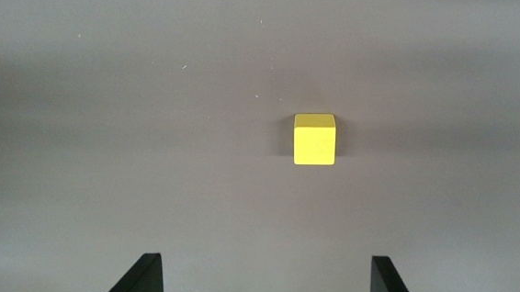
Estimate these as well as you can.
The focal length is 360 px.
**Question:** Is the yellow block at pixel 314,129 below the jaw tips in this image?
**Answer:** no

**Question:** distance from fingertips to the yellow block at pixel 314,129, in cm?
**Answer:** 26.3 cm

